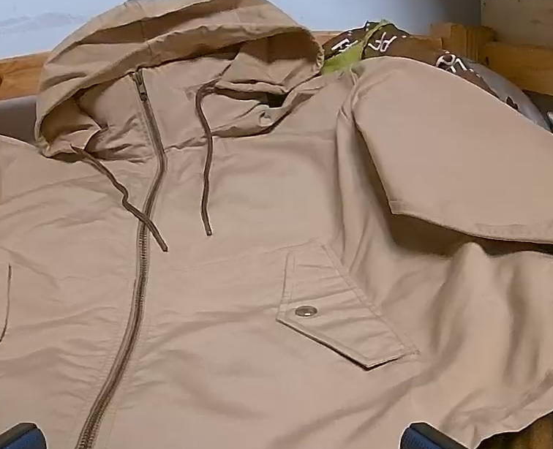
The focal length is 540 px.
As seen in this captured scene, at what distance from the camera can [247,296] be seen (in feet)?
1.113

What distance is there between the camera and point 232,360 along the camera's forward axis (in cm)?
27.0

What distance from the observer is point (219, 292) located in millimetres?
345

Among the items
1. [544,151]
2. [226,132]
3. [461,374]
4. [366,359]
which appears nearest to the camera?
[461,374]

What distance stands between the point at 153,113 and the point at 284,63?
154mm

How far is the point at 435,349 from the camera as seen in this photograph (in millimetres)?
229

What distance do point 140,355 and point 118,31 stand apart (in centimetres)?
45.9

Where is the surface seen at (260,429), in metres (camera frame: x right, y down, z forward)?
(-0.006, 0.084, 0.213)

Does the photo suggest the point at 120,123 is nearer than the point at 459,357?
No

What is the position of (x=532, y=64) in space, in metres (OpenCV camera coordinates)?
(0.287, -0.185, 0.545)

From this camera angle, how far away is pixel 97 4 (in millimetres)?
701

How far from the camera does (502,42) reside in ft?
2.136

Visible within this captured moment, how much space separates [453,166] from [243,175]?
204 mm

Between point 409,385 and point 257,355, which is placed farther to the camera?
point 257,355

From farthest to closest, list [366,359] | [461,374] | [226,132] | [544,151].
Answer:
[226,132]
[544,151]
[366,359]
[461,374]

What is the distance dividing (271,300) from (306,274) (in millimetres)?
40

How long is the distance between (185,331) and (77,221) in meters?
0.199

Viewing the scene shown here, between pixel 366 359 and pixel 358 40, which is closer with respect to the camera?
pixel 366 359

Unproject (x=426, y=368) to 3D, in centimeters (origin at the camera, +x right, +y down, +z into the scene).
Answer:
(6.6, 6.0, 22.3)

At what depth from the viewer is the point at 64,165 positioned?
0.566 metres

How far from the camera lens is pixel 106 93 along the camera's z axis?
0.584 meters

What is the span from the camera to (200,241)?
0.405 m

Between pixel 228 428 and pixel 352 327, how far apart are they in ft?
0.308
